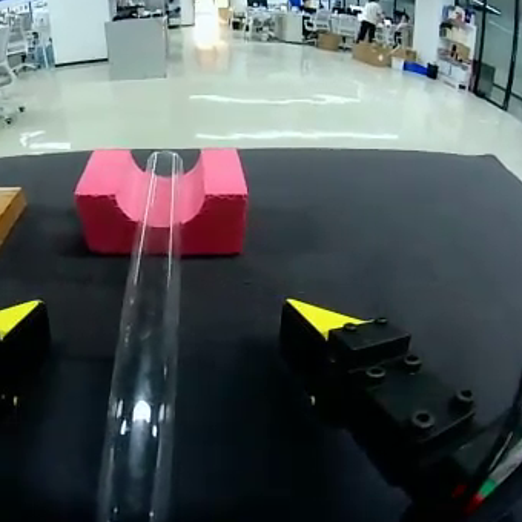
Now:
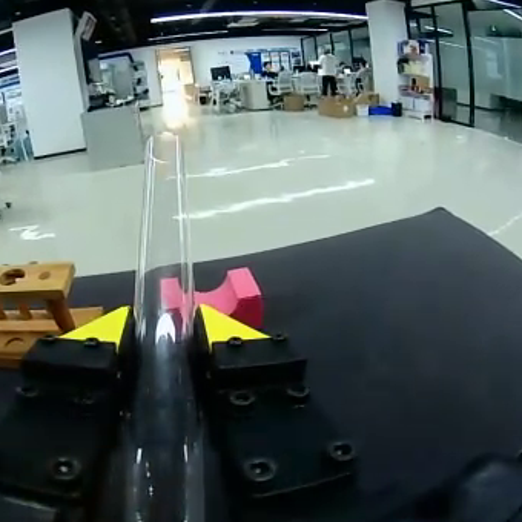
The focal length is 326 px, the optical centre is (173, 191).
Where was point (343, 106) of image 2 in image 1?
[378, 55]
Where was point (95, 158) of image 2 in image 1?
[116, 68]
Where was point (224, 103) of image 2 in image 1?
[257, 30]
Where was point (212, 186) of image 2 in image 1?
[233, 108]
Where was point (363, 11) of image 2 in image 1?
out of view
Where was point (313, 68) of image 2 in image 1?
[353, 12]
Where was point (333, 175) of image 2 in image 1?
[359, 120]
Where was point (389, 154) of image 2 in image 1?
[418, 112]
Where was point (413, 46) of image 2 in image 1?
[459, 13]
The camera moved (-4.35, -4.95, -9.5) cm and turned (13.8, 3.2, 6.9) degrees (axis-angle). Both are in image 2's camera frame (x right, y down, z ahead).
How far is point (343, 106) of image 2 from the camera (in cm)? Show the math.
Same point in image 1: (378, 55)
Lens distortion: too large to triangulate
Depth by eye ≈ 511.4 cm
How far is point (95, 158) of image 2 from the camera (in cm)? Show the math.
Same point in image 1: (116, 68)
Lens distortion: too large to triangulate
Depth by eye ≈ 393.6 cm
